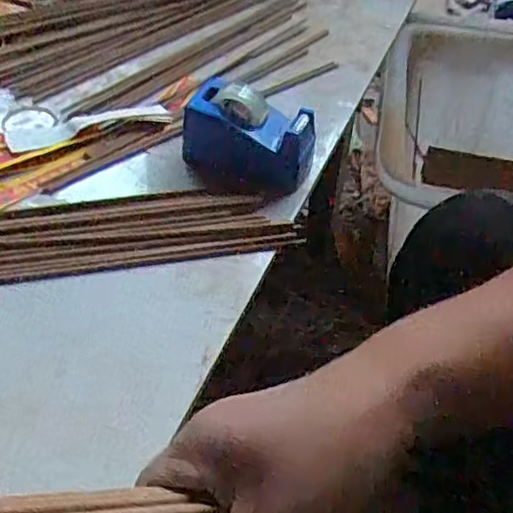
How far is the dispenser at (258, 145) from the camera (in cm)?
49.8
